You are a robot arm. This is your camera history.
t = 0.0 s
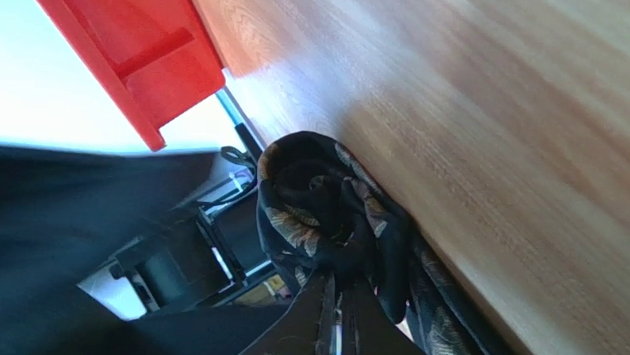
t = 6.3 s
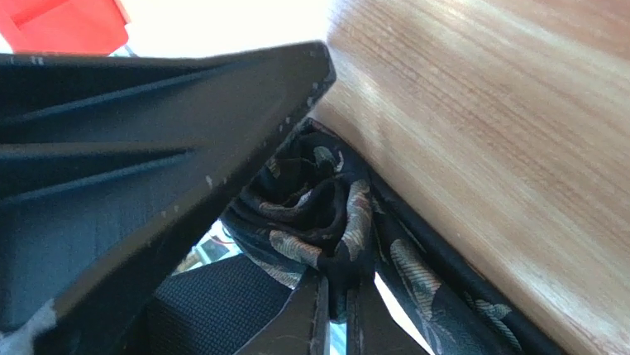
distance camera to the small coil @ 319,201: 14 cm.
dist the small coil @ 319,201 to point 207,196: 5 cm.
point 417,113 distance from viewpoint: 11 cm.
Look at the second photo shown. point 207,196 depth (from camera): 10 cm.
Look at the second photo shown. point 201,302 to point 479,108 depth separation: 10 cm.
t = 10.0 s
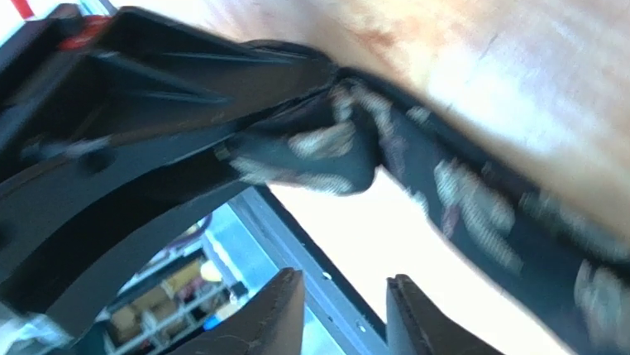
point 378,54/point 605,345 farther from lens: Point 378,54.
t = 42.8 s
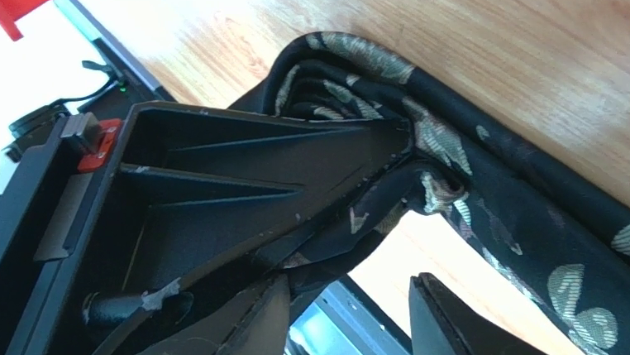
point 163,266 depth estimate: 14 cm.
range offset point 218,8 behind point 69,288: 12 cm.
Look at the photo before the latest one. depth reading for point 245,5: 23 cm.
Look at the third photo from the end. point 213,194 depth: 10 cm.
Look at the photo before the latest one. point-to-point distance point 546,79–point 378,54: 6 cm.
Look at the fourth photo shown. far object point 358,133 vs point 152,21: Point 152,21.
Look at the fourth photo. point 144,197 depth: 15 cm.
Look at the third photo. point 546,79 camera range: 11 cm.
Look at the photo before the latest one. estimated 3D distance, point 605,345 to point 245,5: 19 cm.
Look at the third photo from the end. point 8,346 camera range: 8 cm.
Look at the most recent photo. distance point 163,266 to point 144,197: 2 cm.
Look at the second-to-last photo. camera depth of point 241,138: 18 cm.
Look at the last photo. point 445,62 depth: 13 cm.
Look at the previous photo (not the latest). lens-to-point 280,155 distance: 17 cm.
